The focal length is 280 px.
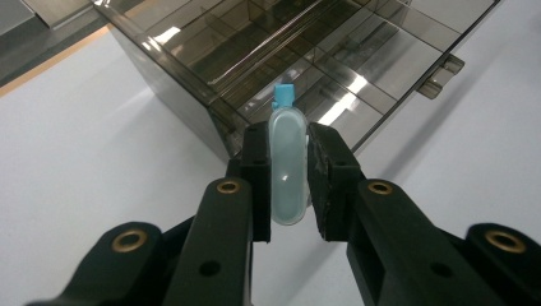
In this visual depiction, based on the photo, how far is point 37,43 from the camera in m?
1.295

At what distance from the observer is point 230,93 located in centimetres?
15.5

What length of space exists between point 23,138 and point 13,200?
6.6cm

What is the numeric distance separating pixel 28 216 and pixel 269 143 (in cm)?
25.1

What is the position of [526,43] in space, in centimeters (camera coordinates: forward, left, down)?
(28.0, -26.0, -11.1)

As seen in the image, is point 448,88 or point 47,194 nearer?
point 47,194

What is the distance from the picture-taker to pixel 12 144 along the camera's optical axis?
0.267m

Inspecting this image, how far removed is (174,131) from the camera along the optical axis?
0.857 feet

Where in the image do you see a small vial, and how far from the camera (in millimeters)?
(287, 167), 99 millimeters

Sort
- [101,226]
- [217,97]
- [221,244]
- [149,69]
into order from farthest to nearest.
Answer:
[101,226]
[149,69]
[217,97]
[221,244]

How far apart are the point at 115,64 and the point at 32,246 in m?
0.195

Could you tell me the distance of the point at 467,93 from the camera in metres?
0.259

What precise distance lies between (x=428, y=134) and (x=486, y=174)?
54 millimetres

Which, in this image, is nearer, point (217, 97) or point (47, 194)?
point (217, 97)

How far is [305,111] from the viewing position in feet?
0.821

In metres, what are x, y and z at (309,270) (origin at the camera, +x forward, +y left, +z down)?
(0.202, -0.028, 0.086)

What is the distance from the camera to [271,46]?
0.160m

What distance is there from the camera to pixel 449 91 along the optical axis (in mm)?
261
